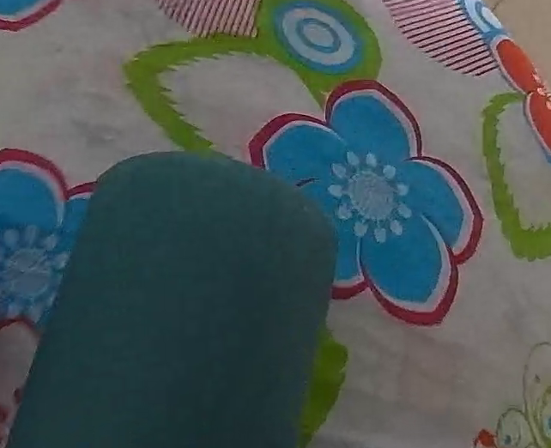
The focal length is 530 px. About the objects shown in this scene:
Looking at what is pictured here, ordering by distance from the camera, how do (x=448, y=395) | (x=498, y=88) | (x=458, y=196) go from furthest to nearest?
(x=498, y=88) > (x=458, y=196) > (x=448, y=395)

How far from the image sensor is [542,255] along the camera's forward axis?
0.630 ft

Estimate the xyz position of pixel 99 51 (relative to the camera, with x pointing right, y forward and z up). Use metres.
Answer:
(-0.059, 0.175, 0.063)

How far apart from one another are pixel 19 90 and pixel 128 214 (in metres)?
0.088

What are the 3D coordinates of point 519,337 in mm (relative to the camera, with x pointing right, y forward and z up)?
(93, 179, -37)

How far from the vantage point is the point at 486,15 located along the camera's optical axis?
8.98 inches

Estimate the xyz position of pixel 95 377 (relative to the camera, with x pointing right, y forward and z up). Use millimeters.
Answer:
(-35, 96, -30)

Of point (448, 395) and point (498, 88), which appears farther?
point (498, 88)

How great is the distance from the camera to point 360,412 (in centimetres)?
15.7

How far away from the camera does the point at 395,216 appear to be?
180 mm

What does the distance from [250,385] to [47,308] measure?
7.4cm

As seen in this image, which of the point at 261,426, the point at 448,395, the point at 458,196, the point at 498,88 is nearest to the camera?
the point at 261,426

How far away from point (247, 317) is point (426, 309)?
8.5cm

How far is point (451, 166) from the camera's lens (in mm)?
192

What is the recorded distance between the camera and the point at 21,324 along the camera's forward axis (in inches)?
5.55

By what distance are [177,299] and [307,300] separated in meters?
0.033

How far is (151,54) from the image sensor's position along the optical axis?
17.8cm

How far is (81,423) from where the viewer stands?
0.092 metres

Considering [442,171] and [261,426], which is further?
[442,171]

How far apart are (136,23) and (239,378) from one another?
0.137 metres

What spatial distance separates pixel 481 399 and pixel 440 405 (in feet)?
0.059

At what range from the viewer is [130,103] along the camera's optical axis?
0.559 feet

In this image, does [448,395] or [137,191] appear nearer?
[137,191]
